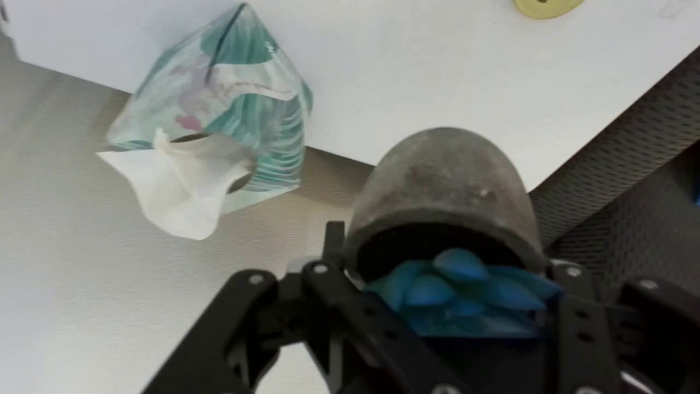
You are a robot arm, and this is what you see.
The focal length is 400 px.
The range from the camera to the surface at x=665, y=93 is 47 cm.
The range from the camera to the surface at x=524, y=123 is 44 cm.
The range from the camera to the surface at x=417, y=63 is 39 cm.
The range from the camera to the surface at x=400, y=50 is 38 cm.
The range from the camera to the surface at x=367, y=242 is 12 cm.
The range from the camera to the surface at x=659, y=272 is 63 cm.
